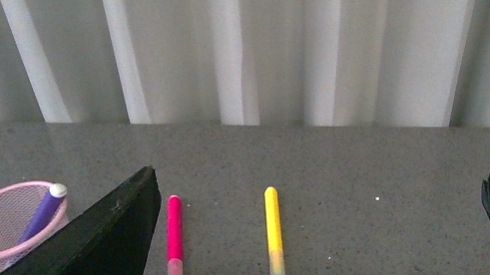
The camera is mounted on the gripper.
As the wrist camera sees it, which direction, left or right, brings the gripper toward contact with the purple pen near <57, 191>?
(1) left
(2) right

1

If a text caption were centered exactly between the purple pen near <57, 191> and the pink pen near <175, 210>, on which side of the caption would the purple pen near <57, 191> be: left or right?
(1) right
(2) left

2

